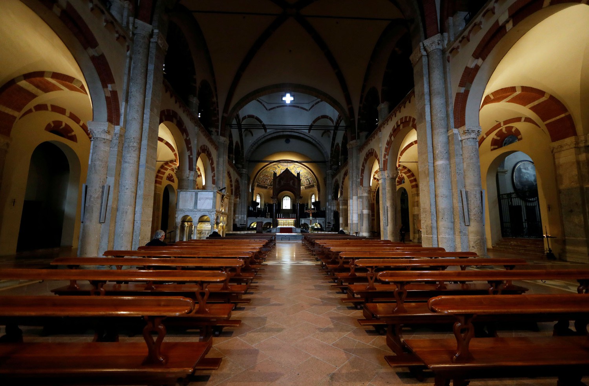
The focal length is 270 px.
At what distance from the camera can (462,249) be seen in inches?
244

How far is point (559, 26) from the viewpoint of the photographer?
18.5ft

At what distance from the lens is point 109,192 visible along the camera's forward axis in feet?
19.3

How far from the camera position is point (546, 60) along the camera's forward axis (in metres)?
6.64

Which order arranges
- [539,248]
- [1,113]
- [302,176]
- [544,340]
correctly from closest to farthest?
[544,340] < [1,113] < [539,248] < [302,176]

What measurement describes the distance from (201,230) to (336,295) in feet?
28.2

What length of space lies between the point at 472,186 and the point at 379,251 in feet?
11.6

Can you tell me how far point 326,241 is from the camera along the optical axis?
22.7 ft

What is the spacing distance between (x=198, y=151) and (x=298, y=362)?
1092cm

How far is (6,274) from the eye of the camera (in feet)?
7.67

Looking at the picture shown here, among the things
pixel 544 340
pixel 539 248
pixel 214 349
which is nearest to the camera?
pixel 544 340

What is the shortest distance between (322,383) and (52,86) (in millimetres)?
10223

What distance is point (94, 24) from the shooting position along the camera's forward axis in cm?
551

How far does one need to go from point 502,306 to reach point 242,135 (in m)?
24.8

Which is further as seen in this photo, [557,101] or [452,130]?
[557,101]

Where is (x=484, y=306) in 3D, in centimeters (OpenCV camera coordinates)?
(112, 66, 158)

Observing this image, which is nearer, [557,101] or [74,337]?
[74,337]

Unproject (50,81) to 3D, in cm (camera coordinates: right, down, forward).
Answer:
(-685, -314, 755)

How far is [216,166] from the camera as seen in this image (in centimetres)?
1473

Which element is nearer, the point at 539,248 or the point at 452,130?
the point at 452,130

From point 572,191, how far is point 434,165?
183 inches

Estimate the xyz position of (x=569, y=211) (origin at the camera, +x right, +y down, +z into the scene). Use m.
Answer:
(8.10, 0.54, 7.94)

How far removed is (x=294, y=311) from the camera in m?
3.41
